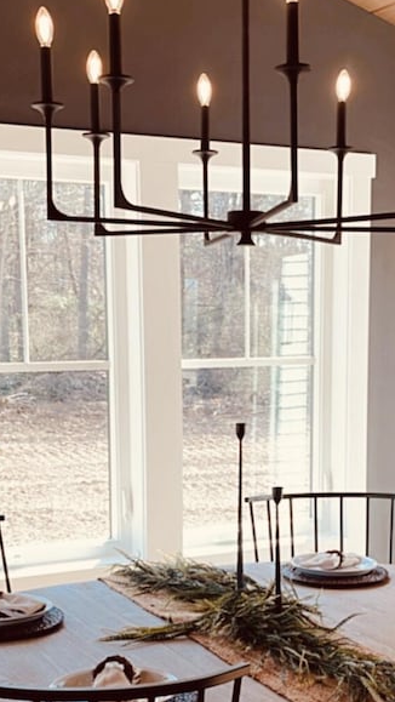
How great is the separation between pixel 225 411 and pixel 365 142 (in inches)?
45.4

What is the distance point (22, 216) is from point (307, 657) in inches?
81.0

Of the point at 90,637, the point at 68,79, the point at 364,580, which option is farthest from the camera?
the point at 68,79

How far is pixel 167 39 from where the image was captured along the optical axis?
147 inches

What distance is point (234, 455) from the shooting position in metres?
3.98

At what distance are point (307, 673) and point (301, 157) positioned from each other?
7.73 ft

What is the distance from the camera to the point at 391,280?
13.6 feet

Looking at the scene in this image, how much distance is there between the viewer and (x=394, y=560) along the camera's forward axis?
4136 mm

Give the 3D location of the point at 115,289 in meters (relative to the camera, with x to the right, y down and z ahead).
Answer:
(-0.28, -0.21, 3.73)

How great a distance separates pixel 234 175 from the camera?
396 centimetres

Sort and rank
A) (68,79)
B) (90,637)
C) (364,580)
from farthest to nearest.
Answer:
(68,79) → (364,580) → (90,637)

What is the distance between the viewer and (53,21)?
11.7 ft

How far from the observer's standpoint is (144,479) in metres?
3.73

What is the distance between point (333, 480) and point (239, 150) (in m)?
1.30

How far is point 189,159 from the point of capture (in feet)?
12.4

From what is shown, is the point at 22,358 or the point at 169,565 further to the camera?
the point at 22,358

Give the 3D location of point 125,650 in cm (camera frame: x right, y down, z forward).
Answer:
(-15, 62, 215)

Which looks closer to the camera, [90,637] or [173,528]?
[90,637]

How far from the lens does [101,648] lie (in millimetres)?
2177

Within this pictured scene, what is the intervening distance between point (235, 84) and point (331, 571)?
6.30 feet

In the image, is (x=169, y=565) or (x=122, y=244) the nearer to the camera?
(x=169, y=565)

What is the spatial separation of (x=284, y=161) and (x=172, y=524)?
1380 mm

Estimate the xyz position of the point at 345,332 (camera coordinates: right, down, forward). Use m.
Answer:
(0.57, -0.07, 4.08)
